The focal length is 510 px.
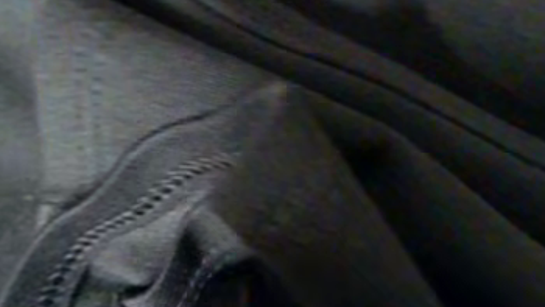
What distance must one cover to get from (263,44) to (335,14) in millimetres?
14

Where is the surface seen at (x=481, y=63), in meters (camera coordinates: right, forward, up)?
(0.037, 0.092, 0.016)

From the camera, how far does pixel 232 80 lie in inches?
3.69

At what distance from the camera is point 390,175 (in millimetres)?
95

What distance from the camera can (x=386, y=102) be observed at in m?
0.093

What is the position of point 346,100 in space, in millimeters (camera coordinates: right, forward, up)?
(13, 94, 10)

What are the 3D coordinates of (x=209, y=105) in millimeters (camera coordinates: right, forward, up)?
(-12, 94, 9)

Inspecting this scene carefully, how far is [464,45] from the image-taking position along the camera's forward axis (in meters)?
0.091

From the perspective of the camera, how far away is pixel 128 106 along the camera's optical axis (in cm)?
9.3

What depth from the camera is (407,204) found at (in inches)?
3.76

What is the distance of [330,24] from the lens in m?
0.092

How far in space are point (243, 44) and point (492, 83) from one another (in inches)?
1.78

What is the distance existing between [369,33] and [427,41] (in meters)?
0.010

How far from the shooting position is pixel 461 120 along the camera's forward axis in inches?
3.66

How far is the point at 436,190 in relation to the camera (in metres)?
0.095

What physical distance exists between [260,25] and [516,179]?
54 mm
